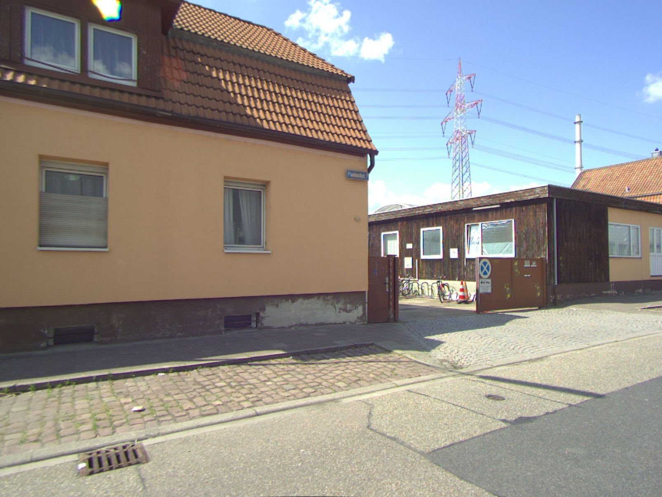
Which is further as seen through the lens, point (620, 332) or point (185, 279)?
point (620, 332)

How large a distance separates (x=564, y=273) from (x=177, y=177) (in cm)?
1425

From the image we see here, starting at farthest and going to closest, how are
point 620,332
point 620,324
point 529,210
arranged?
point 529,210
point 620,324
point 620,332

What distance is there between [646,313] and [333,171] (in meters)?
10.2

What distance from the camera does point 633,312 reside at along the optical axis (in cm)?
1253

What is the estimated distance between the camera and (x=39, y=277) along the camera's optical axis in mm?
6330

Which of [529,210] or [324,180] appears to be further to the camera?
[529,210]

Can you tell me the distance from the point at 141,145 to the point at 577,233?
15.8 m

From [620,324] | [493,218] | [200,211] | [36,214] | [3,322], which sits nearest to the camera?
[3,322]

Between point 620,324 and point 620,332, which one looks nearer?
point 620,332

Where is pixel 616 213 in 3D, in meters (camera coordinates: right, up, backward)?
(12.12, 1.42, -17.94)

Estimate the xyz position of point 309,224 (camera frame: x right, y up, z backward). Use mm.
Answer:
(-496, 521, -9134)

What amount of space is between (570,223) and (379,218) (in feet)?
30.1

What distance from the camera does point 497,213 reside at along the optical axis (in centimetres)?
1637

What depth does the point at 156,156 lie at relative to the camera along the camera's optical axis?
24.1ft

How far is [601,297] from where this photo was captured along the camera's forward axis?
15.7m

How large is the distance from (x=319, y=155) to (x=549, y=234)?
1000 centimetres

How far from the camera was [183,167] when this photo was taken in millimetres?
7655

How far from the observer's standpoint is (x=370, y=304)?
10.5 m

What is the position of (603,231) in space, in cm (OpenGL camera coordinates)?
(1122, 67, -1734)

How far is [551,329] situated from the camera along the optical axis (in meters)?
9.48

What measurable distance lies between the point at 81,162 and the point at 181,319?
320 cm

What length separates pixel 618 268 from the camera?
1797 cm
